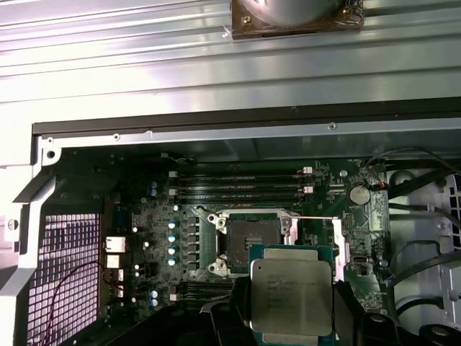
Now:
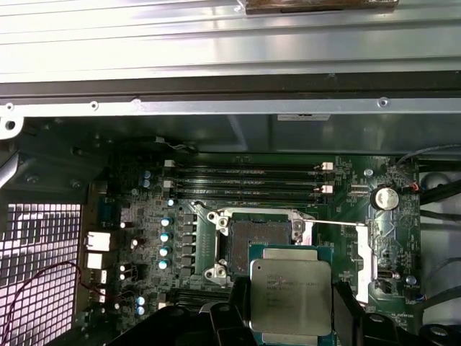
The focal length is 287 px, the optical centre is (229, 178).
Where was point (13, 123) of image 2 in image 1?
[53, 153]
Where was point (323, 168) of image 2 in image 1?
[304, 172]
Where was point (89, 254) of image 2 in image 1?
[108, 256]
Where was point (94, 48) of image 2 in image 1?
[100, 75]
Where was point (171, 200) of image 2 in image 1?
[175, 206]
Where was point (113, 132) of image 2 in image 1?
[125, 151]
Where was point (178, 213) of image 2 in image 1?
[182, 216]
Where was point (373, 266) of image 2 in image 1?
[346, 251]
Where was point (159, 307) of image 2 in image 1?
[170, 298]
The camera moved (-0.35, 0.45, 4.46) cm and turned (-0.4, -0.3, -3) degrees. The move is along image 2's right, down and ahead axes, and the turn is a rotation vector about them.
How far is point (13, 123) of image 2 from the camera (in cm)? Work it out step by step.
In image 1: (53, 153)
Lens distortion: small
With the camera's turn undone = (53, 153) rotated by (0.4, 0.3, 3) degrees = (57, 142)
Shift in x = 57 − 13 = 44 px
Pixels from centre = 57 − 229 = -172 px
Depth = (focal length × move right − pixels from centre × move ahead) ÷ shift = (287 × (-0.35) − (-172) × 4.46) ÷ 44 = (-100.45 − (-767.12)) ÷ 44 = 666.67 ÷ 44 = 15.2 cm
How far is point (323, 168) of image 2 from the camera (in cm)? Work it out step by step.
In image 1: (304, 172)
Lens distortion: small
With the camera's turn undone = (304, 172) rotated by (0.4, 0.3, 3) degrees = (306, 174)
Shift in x = 306 − 323 = -17 px
Pixels from centre = 306 − 229 = 77 px
Depth = (focal length × move right − pixels from centre × move ahead) ÷ shift = (287 × (-0.35) − 77 × 4.46) ÷ (-17) = (-100.45 − 343.42) ÷ (-17) = -443.87 ÷ (-17) = 26.1 cm
